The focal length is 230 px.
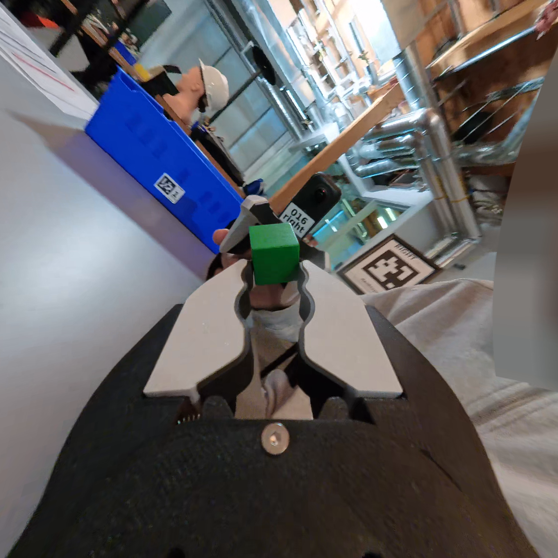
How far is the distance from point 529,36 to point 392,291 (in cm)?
322.5

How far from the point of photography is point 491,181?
106.47 inches

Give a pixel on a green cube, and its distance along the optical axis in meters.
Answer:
(273, 256), 0.127 meters

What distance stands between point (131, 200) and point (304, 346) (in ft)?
1.126

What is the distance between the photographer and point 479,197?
283.5cm

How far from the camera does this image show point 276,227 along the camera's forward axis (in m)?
0.137

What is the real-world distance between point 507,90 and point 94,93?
192.36 inches

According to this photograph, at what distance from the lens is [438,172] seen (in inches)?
96.79

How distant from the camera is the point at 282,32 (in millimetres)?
3698

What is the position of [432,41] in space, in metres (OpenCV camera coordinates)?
(1.643, -2.546, 2.509)

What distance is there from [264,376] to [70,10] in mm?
3170

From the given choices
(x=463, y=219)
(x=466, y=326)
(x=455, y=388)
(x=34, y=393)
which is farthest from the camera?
(x=463, y=219)

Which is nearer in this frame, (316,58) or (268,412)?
(268,412)

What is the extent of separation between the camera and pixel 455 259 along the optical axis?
2.798 metres

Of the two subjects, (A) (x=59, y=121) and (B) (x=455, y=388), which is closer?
(B) (x=455, y=388)

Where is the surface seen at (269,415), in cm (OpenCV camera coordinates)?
(-1.2, 17.5, 30.1)

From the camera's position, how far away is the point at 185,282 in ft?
0.927

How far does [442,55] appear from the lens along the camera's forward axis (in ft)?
7.607

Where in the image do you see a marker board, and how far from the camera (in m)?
[389, 268], 0.925 m

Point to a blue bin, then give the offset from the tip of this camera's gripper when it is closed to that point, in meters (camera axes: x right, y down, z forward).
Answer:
(157,157), offset (-0.190, -0.182, 0.224)
